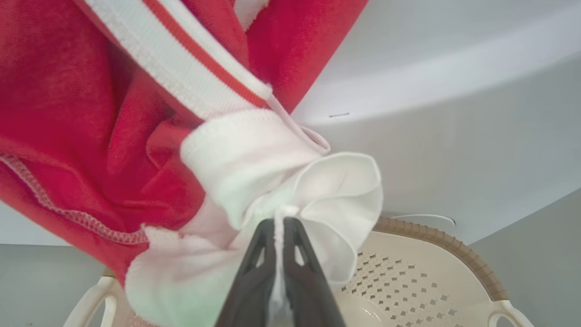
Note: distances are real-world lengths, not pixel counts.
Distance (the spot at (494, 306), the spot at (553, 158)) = 11.2 centimeters
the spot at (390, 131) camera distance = 17.6 centimeters
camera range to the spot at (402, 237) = 24.4 centimeters
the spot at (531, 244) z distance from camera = 46.3 centimeters
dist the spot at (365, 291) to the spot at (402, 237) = 9.7 centimeters
